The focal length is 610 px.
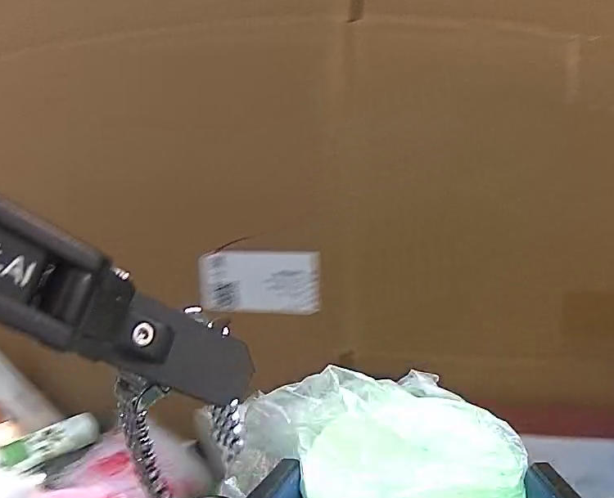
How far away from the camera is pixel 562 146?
0.314 metres

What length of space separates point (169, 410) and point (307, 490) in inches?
12.33

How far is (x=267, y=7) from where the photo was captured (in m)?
0.348

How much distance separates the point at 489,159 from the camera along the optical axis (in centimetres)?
32.6

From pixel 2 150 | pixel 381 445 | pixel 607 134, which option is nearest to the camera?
pixel 381 445

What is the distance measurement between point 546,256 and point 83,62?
13.06 inches

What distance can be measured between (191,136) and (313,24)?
3.92 inches

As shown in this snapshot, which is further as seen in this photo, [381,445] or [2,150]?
[2,150]

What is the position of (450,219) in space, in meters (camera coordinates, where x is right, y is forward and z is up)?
(0.080, 0.338, 0.017)

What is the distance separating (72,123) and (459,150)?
262 mm

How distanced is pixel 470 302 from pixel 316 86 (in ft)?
0.505

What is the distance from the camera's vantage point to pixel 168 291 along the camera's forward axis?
39.3 cm

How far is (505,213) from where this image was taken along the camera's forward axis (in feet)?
1.079

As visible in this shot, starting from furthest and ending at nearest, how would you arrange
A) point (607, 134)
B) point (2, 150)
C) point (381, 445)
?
point (2, 150) → point (607, 134) → point (381, 445)

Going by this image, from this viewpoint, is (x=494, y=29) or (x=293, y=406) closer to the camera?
(x=293, y=406)

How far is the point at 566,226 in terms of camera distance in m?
0.320

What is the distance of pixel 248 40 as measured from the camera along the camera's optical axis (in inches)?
13.89

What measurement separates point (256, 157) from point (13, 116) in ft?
0.699

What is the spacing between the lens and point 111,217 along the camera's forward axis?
1.307 feet

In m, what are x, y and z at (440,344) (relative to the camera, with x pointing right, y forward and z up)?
(0.078, 0.350, -0.056)

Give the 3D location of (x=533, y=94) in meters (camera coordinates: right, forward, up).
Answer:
(0.120, 0.314, 0.089)

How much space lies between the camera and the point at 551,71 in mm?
309

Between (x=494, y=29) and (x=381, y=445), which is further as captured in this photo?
(x=494, y=29)
